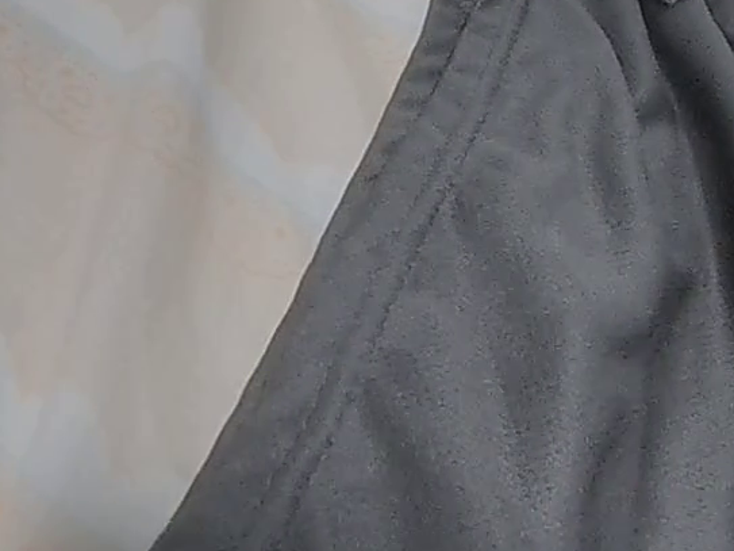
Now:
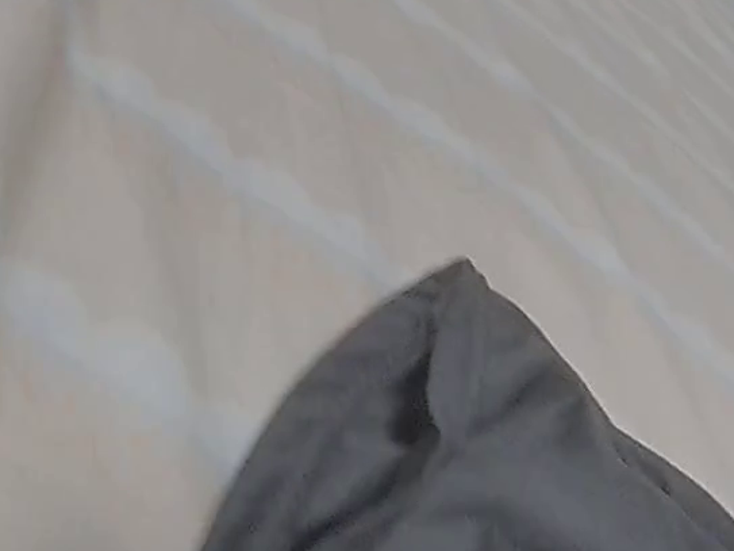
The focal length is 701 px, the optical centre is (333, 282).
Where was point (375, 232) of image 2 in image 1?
out of view
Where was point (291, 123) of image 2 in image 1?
out of view
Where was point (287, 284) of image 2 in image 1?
out of view
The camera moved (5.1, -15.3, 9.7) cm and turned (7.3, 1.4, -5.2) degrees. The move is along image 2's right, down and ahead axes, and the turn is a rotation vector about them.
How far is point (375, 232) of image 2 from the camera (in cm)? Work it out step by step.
Same point in image 1: out of view, so can't triangulate
Depth ≈ 21.5 cm
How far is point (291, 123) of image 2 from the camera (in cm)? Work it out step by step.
Same point in image 1: out of view, so can't triangulate
Depth ≈ 22.6 cm
